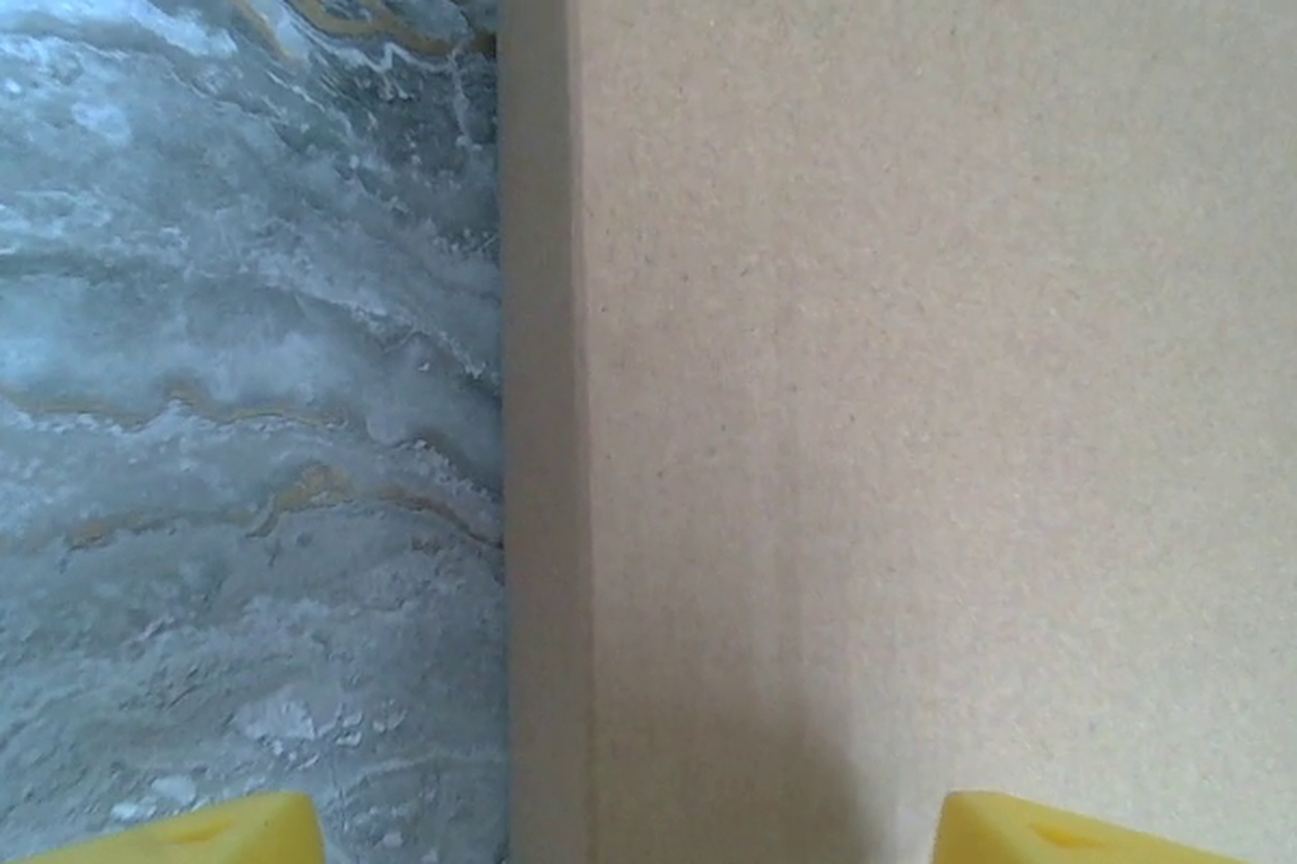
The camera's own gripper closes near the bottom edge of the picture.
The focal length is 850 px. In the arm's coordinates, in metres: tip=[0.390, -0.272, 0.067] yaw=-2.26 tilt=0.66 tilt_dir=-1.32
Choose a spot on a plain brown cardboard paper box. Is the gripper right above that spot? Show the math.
Plain brown cardboard paper box: pixel (899, 334)
Spot straight below the gripper: (626, 840)
Gap right in the picture ≈ 0.036 m
Gap up in the picture ≈ 0.058 m
Picture right, in the arm's axes = (cos(yaw), sin(yaw)) = (cos(-2.26), sin(-2.26)) = (-0.636, -0.772)
Picture up, in the arm's axes = (-sin(yaw), cos(yaw)) = (0.772, -0.636)
Move = gap right × picture right + gap up × picture up = 0.036 × (-0.636, -0.772) + 0.058 × (0.772, -0.636) = (0.022, -0.065) m
Goal = tip + move = (0.390, -0.272) + (0.022, -0.065) = (0.412, -0.337) m
Length of the move = √(0.022² + (-0.065)²) = 0.069 m
Lined up (within 0.02 m)? 0.069 ≥ 0.02, so no
